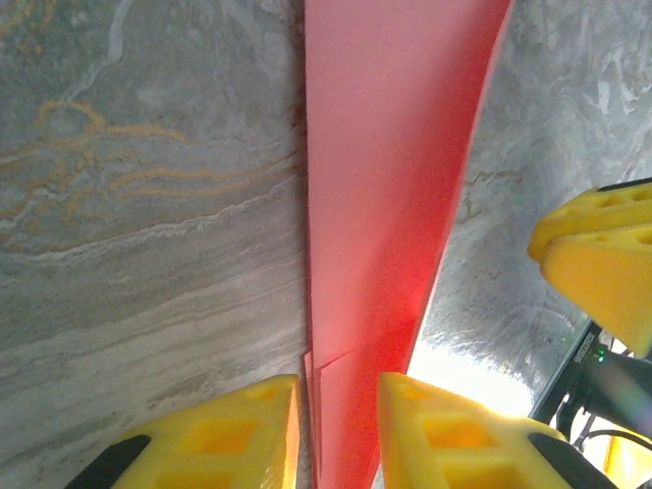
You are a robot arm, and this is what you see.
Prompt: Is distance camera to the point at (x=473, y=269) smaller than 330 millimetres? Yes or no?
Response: yes

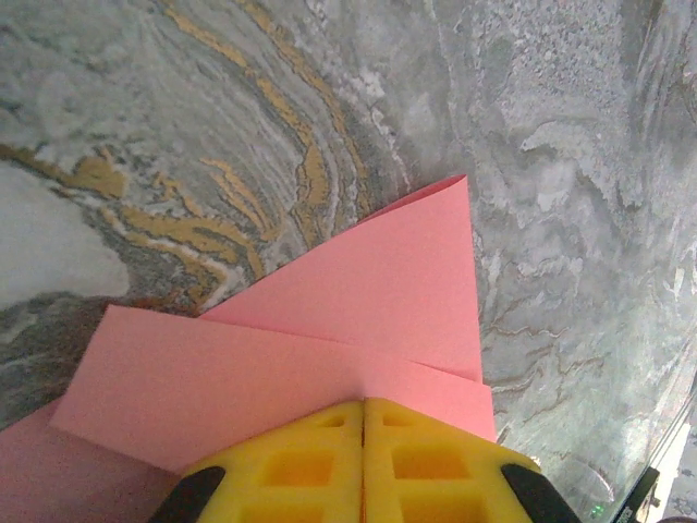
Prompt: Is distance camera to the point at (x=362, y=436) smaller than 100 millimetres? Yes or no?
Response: yes

